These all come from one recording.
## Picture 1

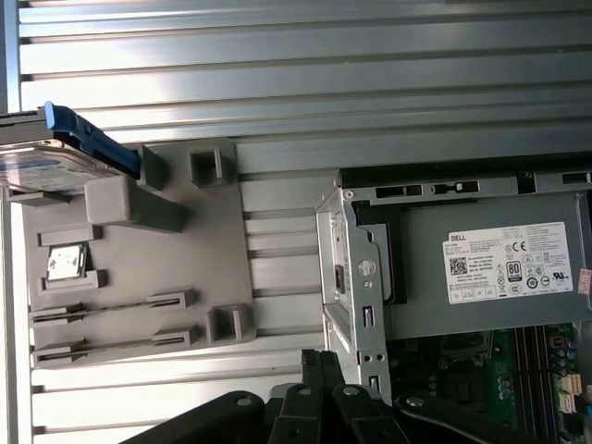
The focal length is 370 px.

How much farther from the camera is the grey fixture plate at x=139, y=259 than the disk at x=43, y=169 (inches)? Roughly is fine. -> 4 in
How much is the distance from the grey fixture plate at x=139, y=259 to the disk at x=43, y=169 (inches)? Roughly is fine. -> 5 in
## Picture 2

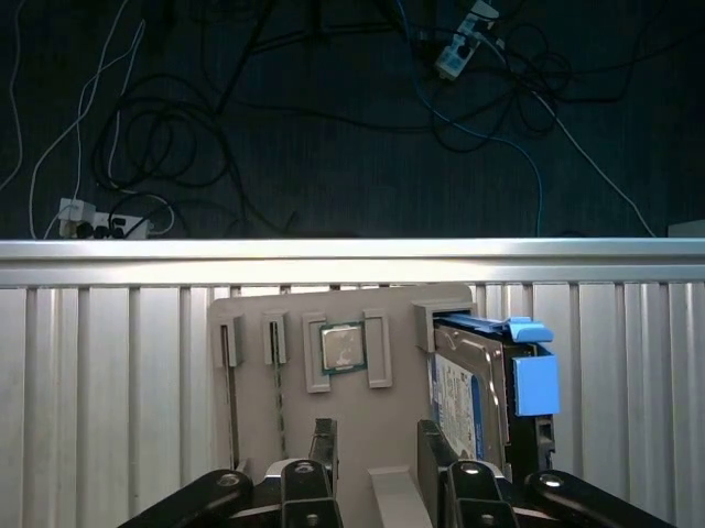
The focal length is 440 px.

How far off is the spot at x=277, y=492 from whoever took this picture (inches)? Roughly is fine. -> 4 in
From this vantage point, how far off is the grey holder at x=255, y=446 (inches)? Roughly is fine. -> 13 in
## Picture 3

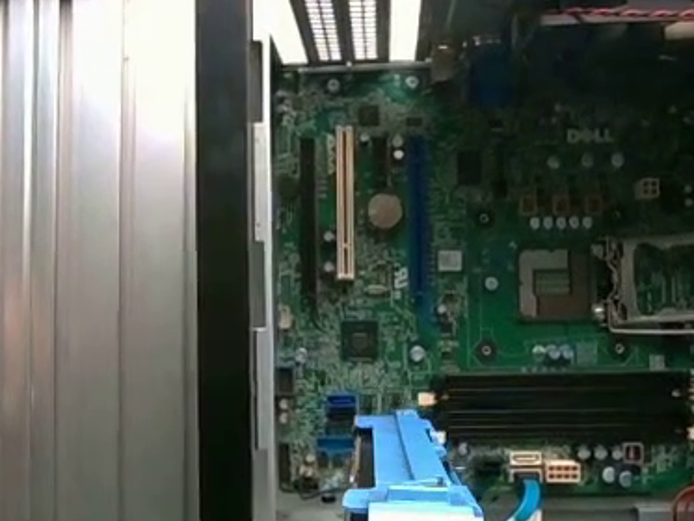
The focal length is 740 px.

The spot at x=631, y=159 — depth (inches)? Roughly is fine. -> 16 in
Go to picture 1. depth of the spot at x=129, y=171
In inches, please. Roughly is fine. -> 13 in
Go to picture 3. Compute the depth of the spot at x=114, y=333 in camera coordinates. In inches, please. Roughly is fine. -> 18 in
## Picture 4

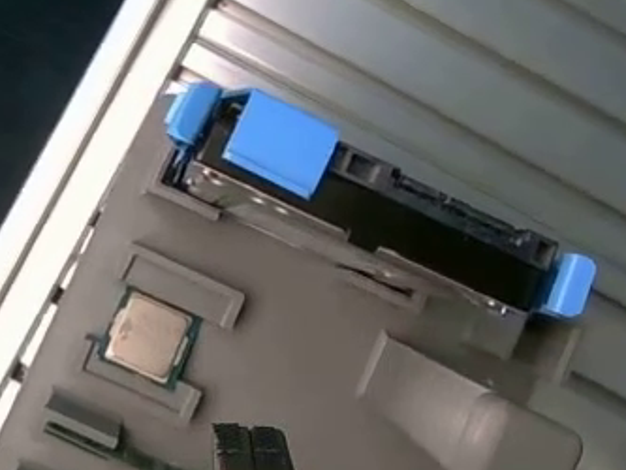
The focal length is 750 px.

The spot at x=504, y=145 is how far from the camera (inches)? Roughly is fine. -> 15 in
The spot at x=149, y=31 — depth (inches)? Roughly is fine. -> 14 in
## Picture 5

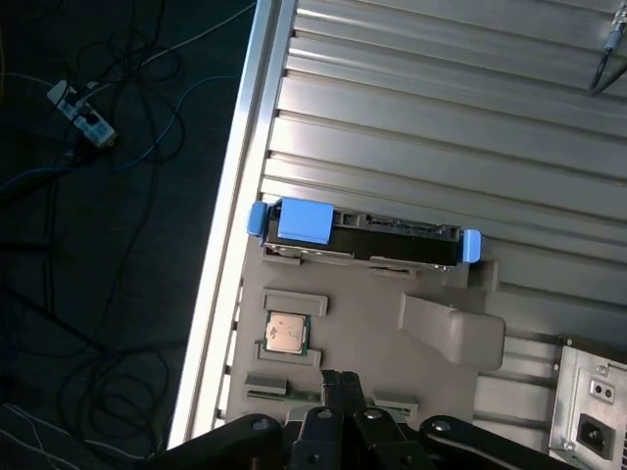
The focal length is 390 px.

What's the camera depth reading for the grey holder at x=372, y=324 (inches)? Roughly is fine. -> 14 in
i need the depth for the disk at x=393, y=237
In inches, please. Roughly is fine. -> 8 in
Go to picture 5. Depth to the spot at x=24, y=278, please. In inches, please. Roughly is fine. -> 44 in
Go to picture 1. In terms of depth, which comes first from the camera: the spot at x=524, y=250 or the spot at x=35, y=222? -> The spot at x=524, y=250
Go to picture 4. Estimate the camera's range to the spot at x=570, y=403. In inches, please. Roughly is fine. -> 15 in
